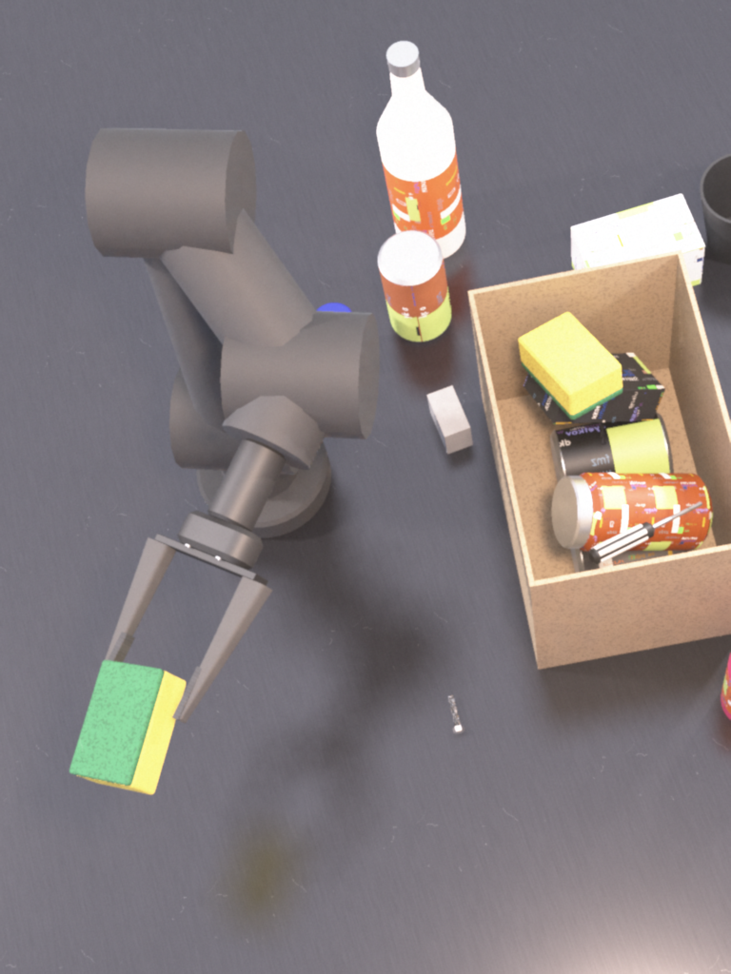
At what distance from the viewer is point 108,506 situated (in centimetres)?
173.1

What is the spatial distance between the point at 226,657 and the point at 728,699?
498 millimetres

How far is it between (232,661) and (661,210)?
641 millimetres

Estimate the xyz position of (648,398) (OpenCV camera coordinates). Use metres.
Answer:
(0.273, -0.086, 1.589)

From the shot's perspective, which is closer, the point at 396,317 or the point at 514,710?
the point at 514,710

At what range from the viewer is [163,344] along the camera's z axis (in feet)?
5.93

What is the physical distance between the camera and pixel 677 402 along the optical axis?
1.70 m

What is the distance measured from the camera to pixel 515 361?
1.65 metres

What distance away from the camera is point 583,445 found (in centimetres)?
160.6

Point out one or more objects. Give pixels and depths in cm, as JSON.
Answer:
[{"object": "bolt", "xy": [455, 715], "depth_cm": 158.1}, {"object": "can", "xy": [415, 285], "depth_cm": 166.1}]

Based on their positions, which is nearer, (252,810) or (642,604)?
(642,604)

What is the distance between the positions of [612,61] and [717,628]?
0.70 m

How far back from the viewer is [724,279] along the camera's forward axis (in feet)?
5.75

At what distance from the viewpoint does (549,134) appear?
1859mm

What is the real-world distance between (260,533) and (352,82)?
22.96 inches

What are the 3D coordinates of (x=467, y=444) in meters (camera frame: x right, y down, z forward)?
(0.106, -0.044, 1.703)

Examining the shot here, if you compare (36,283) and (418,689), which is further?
(36,283)

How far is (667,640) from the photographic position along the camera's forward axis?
157.8 cm
